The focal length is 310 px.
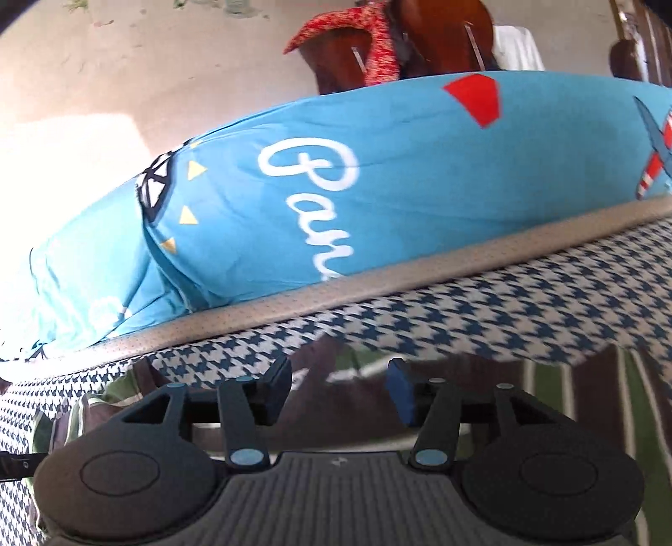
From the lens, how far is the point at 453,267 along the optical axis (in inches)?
9.94

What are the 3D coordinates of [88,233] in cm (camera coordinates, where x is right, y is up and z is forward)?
(-29.4, 6.8, 27.7)

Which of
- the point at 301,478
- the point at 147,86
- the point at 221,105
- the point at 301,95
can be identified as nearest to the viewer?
the point at 301,478

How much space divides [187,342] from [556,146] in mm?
419

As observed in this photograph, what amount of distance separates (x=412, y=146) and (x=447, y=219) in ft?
0.235

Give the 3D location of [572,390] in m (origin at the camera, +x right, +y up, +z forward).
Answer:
(0.138, -0.058, 0.139)

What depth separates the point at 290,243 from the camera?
0.277 metres

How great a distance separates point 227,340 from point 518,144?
32.6cm

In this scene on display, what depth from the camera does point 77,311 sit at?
0.307 meters

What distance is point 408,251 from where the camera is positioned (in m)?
0.275

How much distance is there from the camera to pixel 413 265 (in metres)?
0.267

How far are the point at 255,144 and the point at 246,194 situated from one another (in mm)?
46

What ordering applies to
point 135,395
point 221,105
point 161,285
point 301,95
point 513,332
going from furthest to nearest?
point 301,95, point 221,105, point 161,285, point 135,395, point 513,332

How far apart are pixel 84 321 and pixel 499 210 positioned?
49.9 centimetres

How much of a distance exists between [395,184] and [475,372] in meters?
0.167

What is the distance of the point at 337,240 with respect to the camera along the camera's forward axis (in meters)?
0.276

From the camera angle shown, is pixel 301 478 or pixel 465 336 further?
pixel 465 336

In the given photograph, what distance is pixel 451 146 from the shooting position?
24.2 cm

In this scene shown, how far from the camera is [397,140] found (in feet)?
0.797

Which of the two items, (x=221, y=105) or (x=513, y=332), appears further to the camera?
(x=221, y=105)

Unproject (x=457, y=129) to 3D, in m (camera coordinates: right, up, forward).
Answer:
(0.105, 0.144, 0.237)

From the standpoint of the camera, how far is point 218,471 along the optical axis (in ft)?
0.167

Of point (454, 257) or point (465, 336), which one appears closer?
point (465, 336)
